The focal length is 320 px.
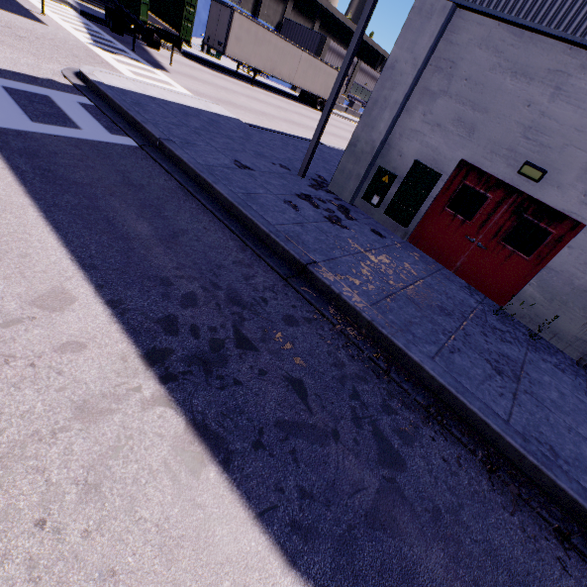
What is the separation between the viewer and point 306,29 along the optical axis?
40909mm

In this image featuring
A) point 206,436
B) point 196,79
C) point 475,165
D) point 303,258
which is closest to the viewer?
point 206,436

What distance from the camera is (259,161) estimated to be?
30.8 feet

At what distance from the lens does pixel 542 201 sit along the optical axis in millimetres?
6900

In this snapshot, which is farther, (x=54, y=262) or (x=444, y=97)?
(x=444, y=97)

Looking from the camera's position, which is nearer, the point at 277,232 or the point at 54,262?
the point at 54,262

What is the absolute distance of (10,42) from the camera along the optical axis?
31.8 ft

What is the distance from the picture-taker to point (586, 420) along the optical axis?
517 centimetres

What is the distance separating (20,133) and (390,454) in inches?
309

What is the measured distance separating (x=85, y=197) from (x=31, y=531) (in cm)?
453

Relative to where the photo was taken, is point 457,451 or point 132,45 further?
point 132,45

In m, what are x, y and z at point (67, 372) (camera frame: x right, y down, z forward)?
(-1.99, 0.70, 2.81)

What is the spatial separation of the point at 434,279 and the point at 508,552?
5.45 m

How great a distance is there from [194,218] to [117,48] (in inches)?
620

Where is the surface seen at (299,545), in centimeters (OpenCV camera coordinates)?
(5, 199, 244)

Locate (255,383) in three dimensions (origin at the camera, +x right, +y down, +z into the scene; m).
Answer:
(-0.41, 1.00, 3.49)

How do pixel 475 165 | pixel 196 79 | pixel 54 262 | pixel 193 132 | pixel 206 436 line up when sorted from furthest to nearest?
pixel 196 79 → pixel 193 132 → pixel 475 165 → pixel 54 262 → pixel 206 436

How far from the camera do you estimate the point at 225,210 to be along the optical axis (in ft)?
21.1

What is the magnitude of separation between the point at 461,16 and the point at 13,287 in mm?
9844

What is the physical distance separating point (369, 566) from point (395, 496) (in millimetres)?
720

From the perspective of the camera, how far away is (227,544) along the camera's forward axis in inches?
89.6

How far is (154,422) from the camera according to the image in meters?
2.76

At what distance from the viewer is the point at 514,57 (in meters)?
6.75
